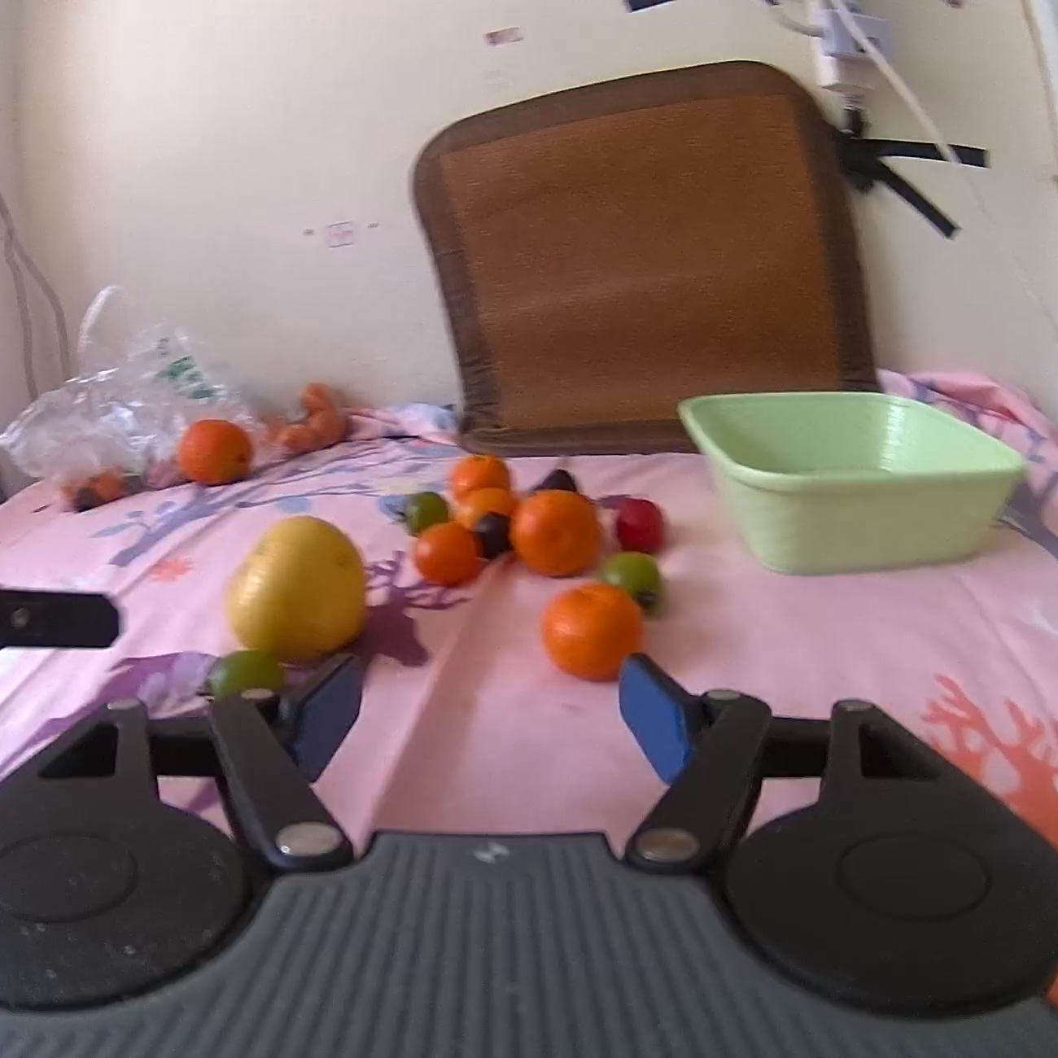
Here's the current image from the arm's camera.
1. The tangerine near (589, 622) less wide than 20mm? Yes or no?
No
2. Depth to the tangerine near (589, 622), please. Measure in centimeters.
About 21.7cm
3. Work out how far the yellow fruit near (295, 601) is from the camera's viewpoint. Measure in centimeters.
About 23.5cm
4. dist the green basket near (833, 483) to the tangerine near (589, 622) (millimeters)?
About 118mm
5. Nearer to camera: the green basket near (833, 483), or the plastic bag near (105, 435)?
The green basket
